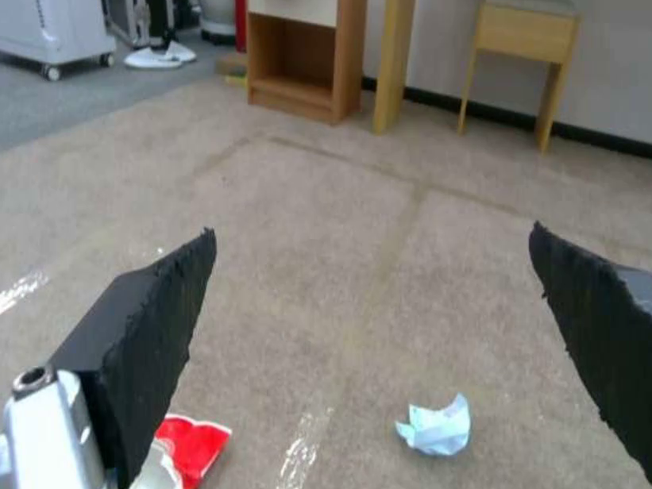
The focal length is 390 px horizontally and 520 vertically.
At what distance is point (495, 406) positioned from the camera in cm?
63.4

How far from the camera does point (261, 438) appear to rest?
57.4 cm

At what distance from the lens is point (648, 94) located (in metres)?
1.496

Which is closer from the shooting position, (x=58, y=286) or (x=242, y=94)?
(x=58, y=286)

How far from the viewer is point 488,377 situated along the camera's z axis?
0.675 metres

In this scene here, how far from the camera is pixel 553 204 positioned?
1.177 m

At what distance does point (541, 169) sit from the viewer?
4.474ft

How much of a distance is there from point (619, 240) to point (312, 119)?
3.612 ft

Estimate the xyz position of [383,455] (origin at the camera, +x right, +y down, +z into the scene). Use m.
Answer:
(0.086, 0.233, 0.564)

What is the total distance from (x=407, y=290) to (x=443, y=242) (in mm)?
212

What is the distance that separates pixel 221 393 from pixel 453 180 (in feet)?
3.030

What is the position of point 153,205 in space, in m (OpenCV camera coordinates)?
(-0.451, -0.078, 1.036)

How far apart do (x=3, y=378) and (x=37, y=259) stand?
279mm

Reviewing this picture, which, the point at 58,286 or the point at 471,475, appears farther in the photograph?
the point at 58,286

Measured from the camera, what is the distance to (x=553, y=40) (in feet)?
4.462

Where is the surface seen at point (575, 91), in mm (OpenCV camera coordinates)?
(1069, -492, 1599)

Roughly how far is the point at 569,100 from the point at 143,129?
172.1 centimetres

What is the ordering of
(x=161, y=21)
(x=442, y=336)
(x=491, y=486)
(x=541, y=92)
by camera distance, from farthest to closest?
(x=161, y=21) > (x=541, y=92) > (x=442, y=336) > (x=491, y=486)

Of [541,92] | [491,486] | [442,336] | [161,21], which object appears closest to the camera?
[491,486]

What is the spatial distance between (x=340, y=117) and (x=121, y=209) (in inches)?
34.57

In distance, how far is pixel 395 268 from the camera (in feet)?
2.941

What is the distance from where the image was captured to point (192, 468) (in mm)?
499
